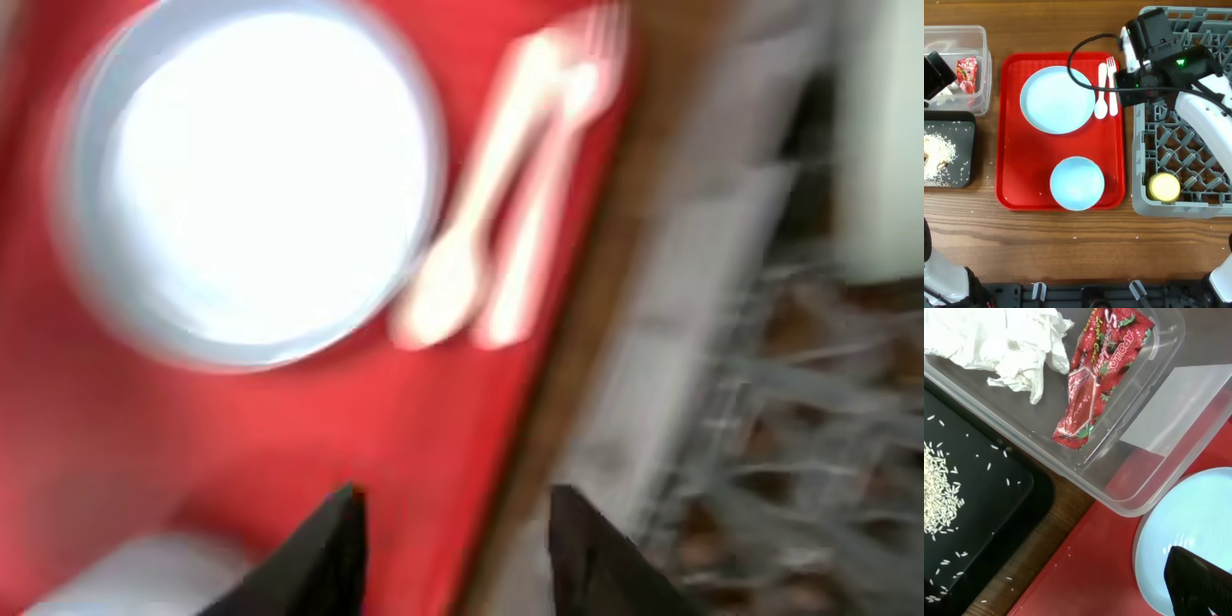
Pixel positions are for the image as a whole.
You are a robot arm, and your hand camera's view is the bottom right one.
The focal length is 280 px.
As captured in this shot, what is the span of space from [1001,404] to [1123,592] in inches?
9.96

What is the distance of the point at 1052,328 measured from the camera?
208 millimetres

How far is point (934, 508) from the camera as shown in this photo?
23.9 cm

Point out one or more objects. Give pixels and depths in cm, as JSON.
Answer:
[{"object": "napkin", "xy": [1002, 342], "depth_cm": 19.7}]

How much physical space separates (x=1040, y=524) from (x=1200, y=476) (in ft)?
0.60

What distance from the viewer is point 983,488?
0.829 feet

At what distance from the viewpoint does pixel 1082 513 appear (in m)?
0.30

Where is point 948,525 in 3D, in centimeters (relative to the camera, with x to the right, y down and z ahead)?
(-12.3, 6.1, 24.8)

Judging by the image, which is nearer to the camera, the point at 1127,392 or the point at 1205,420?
the point at 1205,420

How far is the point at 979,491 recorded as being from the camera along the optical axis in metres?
0.25

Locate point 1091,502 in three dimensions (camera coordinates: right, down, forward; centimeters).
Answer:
(1.3, 4.3, 29.7)

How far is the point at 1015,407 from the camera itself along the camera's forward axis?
24.6 centimetres

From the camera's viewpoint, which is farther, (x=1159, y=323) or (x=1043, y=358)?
(x=1159, y=323)

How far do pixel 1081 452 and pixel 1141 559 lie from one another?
0.15 meters

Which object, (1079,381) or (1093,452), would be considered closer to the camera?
(1079,381)

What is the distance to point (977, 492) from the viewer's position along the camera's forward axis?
0.25 meters

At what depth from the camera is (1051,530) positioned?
0.947 ft

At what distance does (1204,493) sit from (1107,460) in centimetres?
13.6
